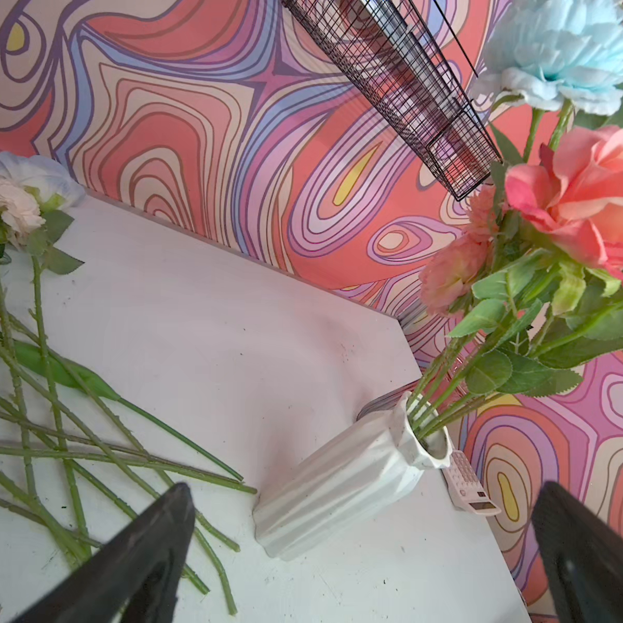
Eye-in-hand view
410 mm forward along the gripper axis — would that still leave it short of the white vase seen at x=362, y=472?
no
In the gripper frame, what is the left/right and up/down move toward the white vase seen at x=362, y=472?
right by 2 mm, then down by 189 mm
